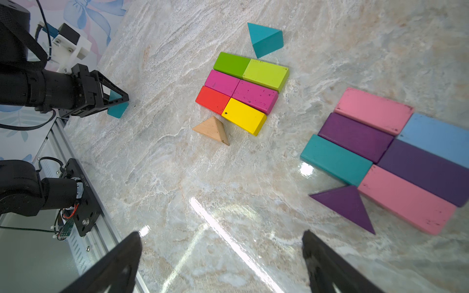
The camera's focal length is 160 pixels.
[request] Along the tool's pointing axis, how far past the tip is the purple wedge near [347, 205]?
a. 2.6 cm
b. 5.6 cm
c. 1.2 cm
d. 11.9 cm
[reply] b
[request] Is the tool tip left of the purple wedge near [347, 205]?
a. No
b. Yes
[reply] b
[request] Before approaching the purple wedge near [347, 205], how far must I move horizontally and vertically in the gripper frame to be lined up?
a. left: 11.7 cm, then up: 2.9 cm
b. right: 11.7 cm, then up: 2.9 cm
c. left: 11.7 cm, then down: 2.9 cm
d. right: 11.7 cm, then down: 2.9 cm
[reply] d
